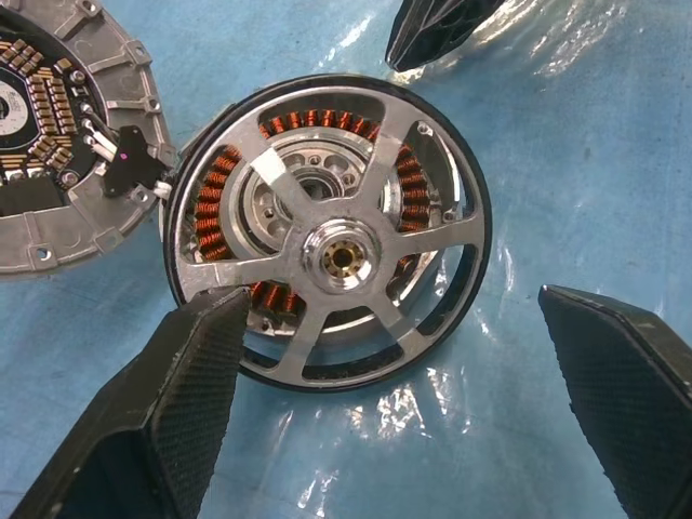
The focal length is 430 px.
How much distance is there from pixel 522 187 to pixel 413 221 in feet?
0.202

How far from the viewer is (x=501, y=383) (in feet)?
0.429

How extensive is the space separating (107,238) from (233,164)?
40 mm

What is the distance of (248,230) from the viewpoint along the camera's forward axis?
0.401ft

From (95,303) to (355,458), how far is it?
0.338ft

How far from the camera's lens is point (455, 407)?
12.9 cm

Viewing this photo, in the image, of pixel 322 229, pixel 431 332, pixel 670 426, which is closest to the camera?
pixel 670 426

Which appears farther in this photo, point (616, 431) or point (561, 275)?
point (561, 275)

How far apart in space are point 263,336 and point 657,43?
210 millimetres

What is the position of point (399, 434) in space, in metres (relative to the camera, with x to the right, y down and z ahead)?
(0.015, 0.052, 0.126)

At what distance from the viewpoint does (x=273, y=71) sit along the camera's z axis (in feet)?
0.637

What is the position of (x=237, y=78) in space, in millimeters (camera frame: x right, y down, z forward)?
(-51, -84, 193)

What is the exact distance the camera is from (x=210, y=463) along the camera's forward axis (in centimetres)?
7.7

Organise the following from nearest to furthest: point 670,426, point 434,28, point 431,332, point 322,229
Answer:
1. point 670,426
2. point 322,229
3. point 431,332
4. point 434,28

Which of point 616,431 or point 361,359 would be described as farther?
point 361,359

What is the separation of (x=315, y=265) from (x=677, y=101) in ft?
0.559

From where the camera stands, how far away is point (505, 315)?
0.455 feet

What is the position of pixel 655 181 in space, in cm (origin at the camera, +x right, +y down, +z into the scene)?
(11.5, -3.0, 15.8)

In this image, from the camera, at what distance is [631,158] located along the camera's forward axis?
16.2 centimetres

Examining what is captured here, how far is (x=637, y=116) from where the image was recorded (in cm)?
17.1

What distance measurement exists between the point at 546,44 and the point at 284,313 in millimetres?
170

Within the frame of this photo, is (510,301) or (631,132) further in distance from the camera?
(631,132)

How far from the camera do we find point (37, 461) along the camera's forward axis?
127mm
